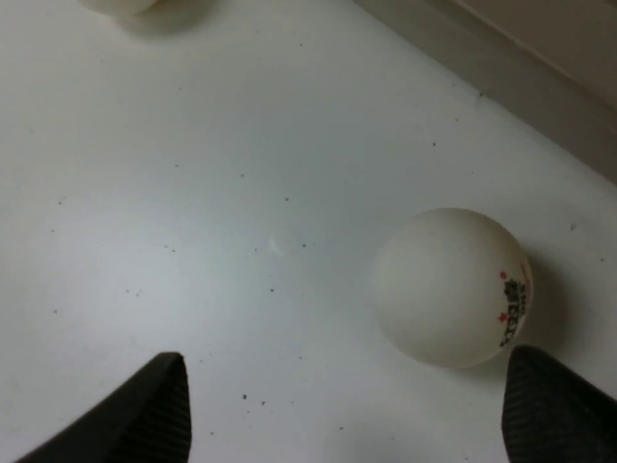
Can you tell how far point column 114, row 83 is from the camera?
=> 219 millimetres.
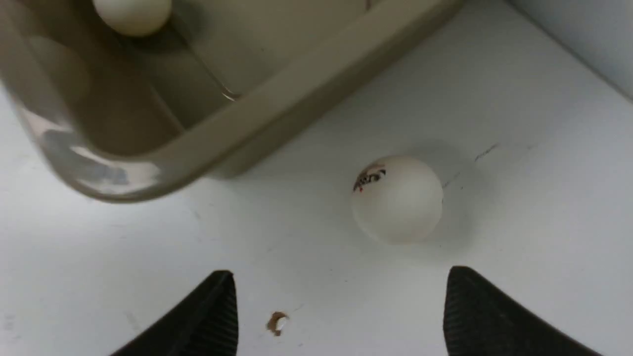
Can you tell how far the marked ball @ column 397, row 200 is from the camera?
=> 193 millimetres.
